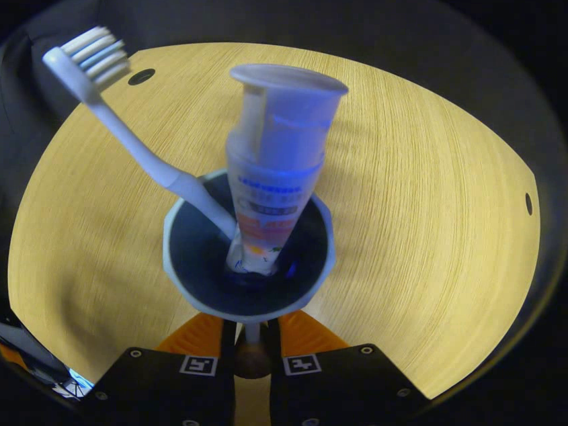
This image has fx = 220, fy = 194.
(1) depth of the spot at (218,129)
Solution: Roughly 0.220 m from the viewpoint.
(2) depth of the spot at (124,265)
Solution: Roughly 0.182 m from the viewpoint.
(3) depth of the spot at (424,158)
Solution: Roughly 0.227 m from the viewpoint.
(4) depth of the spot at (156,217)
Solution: Roughly 0.197 m from the viewpoint.
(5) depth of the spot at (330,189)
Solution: Roughly 0.212 m from the viewpoint.
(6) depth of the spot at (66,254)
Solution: Roughly 0.174 m from the viewpoint.
